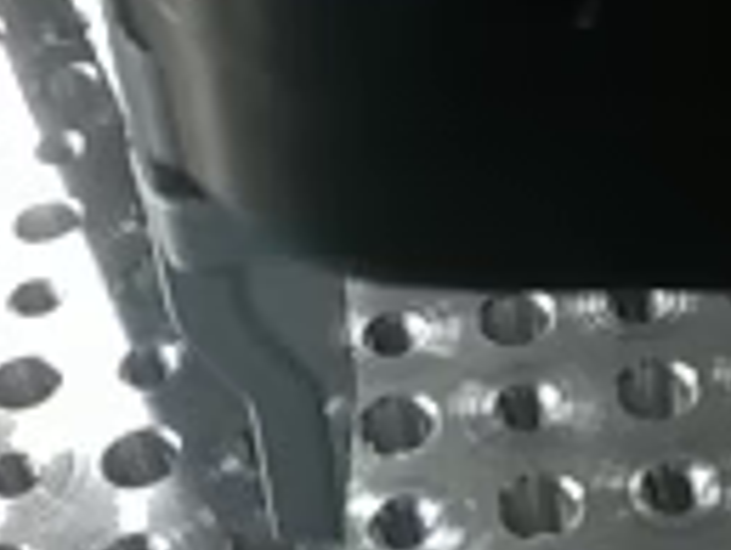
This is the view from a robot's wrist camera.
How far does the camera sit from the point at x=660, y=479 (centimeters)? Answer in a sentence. The distance from the camera to the point at x=660, y=479 is 17.7 centimeters.
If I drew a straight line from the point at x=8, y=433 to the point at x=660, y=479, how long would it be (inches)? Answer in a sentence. The distance of the point at x=8, y=433 from the point at x=660, y=479 is about 2.9 inches.
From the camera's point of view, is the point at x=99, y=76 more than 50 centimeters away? no
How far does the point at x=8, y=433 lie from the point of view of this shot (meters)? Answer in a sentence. The point at x=8, y=433 lies at roughly 0.196 meters from the camera.
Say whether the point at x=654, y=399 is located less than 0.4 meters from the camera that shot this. yes
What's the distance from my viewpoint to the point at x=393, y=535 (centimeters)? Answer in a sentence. Measured from the camera, the point at x=393, y=535 is 18.0 centimeters away.
